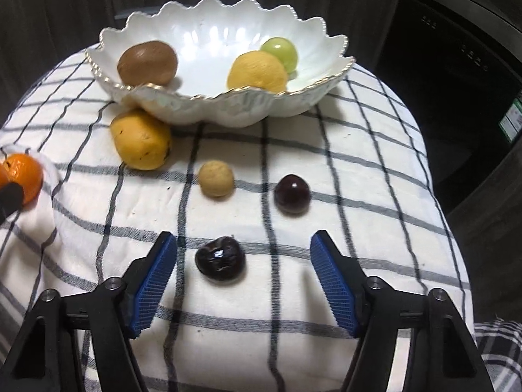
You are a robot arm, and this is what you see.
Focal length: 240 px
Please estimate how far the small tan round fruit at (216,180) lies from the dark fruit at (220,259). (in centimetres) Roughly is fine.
6

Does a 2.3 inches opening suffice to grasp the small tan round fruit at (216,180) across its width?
yep

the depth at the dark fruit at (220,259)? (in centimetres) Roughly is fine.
13

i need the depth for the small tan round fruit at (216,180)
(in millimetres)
170

